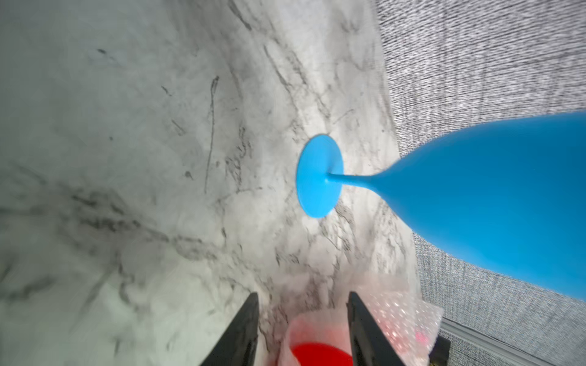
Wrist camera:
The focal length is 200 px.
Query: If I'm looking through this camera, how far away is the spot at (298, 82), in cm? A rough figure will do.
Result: 17 centimetres
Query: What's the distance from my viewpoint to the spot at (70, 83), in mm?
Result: 77 millimetres
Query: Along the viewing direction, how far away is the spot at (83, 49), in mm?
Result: 78 millimetres
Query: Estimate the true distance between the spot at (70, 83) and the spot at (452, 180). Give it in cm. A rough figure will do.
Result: 17 centimetres
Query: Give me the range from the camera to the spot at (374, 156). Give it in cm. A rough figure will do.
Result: 30 centimetres
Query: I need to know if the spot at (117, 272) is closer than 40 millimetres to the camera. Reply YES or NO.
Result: NO
